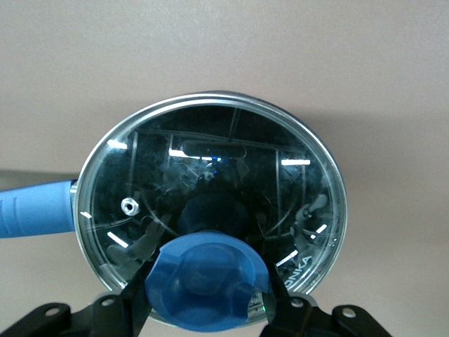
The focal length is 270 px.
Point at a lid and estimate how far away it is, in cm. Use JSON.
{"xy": [223, 161], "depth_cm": 16.2}
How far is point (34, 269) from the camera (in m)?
0.296
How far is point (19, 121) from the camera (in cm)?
23.7
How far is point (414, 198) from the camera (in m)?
0.268
